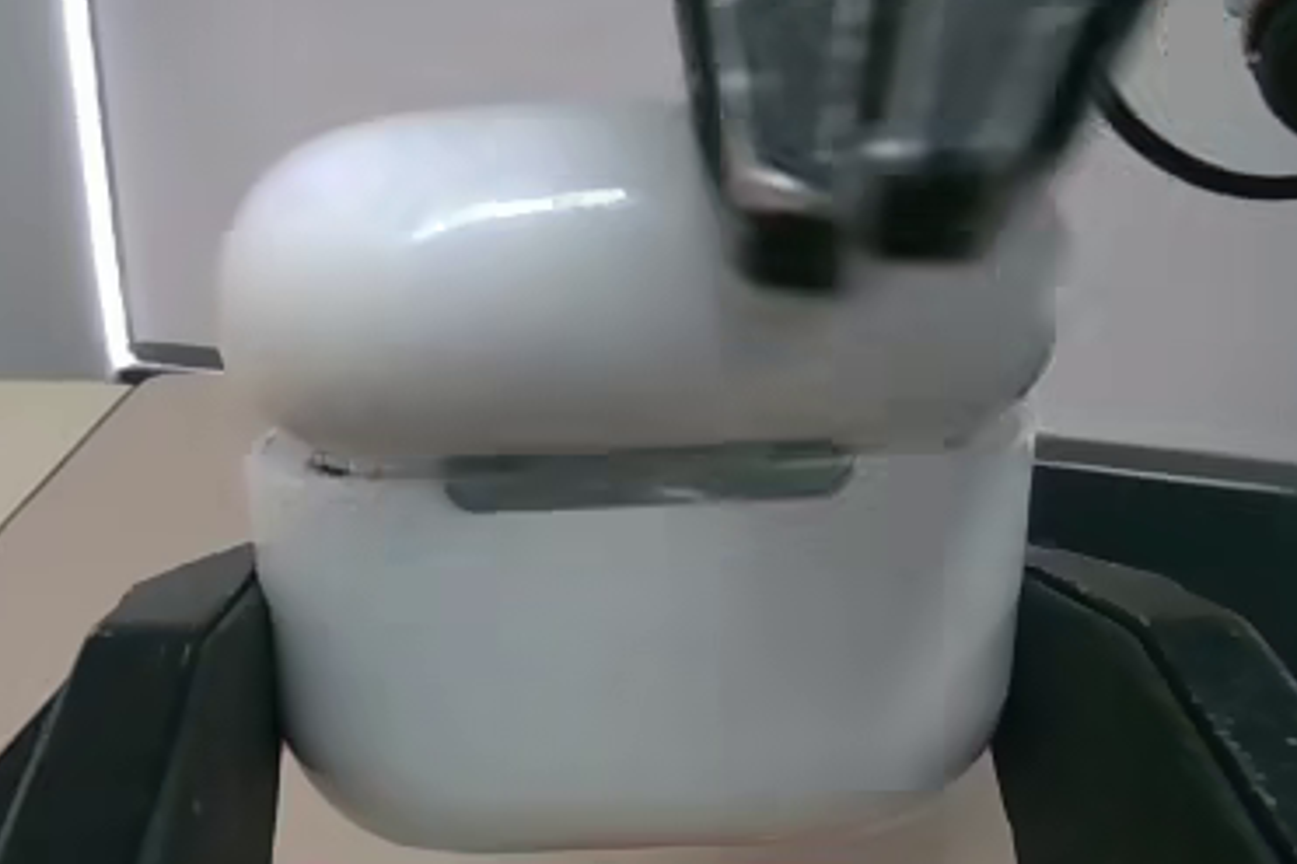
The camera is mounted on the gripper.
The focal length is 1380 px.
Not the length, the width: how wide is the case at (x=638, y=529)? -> I'd estimate 0.047 metres.
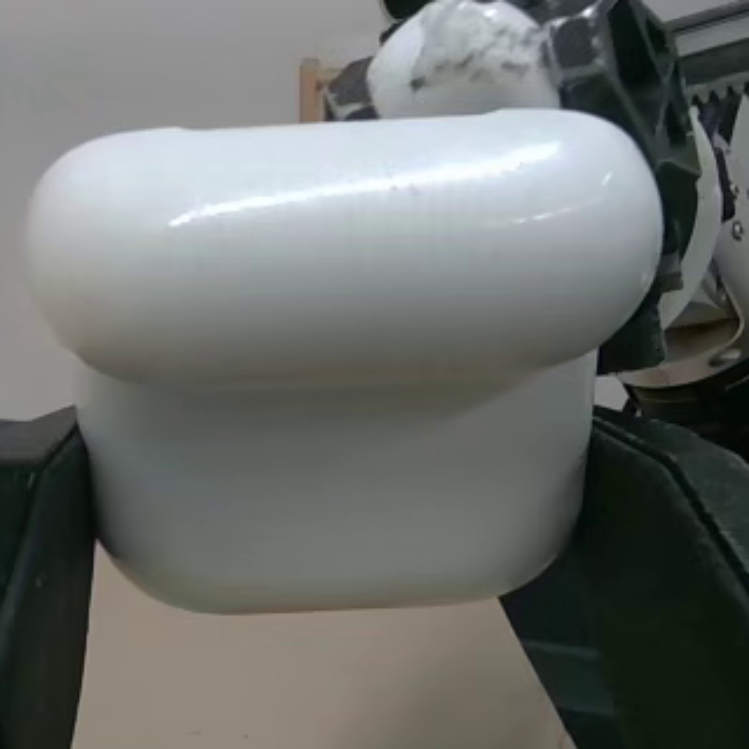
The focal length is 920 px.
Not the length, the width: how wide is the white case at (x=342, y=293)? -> I'd estimate 0.046 metres.
